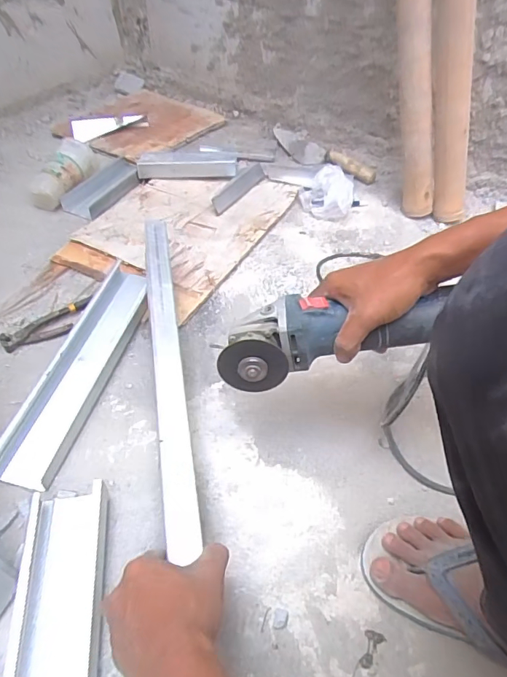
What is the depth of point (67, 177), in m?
0.92
